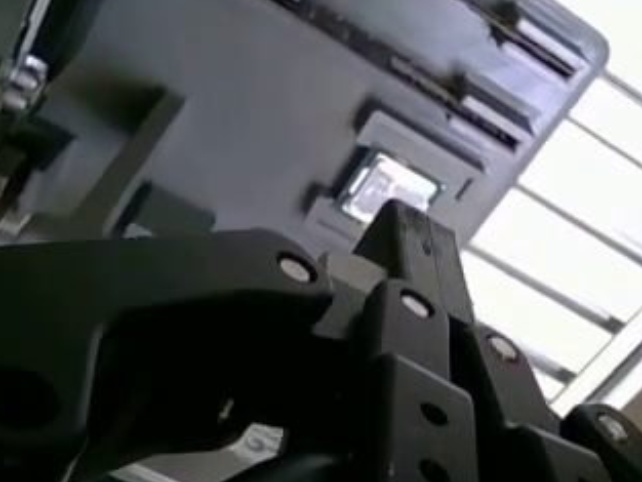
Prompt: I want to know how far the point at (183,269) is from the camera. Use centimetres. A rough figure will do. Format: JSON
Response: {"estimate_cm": 10}

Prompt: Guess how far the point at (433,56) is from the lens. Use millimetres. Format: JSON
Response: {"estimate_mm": 337}

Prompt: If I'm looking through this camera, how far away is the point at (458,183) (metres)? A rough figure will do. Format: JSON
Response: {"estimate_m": 0.36}

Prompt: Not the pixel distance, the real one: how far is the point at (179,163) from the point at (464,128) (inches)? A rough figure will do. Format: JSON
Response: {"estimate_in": 5}

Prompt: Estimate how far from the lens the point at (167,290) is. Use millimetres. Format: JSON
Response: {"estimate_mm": 95}

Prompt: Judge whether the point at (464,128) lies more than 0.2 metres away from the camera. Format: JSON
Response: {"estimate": true}

